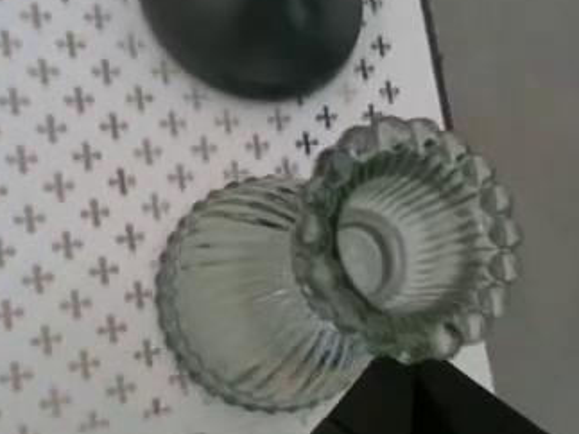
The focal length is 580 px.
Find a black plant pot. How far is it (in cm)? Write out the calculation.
Location: (251, 6)
Endpoints: (149, 22), (361, 22)
Apparent size = 361 - 149 = 212 px
Physical size: about 6.3 cm
Depth = focal length * physical size / apparent size = 580 * 6.3 / 212 = 17.2 cm
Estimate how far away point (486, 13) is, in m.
1.381
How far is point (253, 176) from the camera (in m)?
0.173
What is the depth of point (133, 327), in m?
0.155
